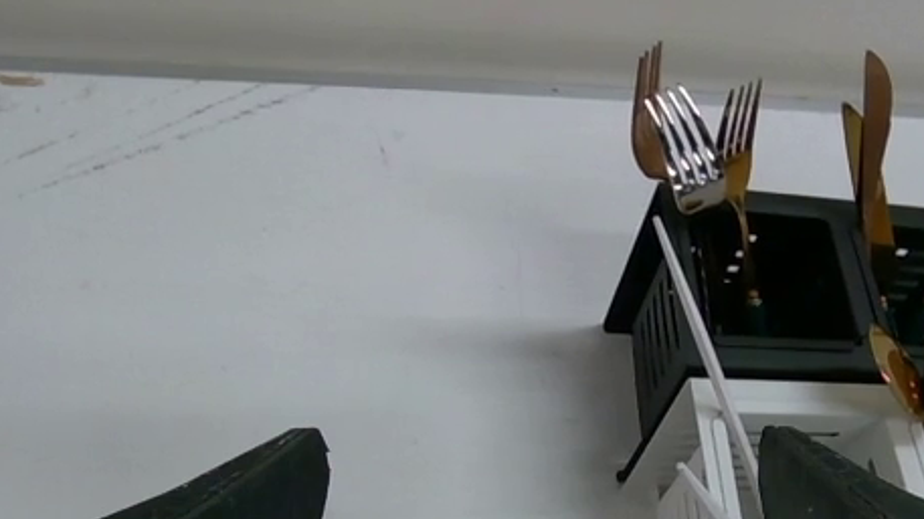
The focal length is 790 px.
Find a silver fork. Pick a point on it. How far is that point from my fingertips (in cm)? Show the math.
Where the fingertips would meet: at (536, 444), depth ≈ 14.9 cm
Silver fork: at (694, 166), depth ≈ 36.1 cm
Forward = object depth - fingertip depth = 36.1 - 14.9 = 21.2 cm
Right of the fingertips ≈ 6.4 cm
Down from the fingertips ≈ -10.4 cm
Straight-line distance = √(forward² + right² + down²) = √(21.2² + 6.4² + (-10.4)²) = 24.5 cm
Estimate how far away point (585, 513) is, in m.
0.431
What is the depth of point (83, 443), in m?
0.401
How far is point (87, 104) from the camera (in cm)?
51.6
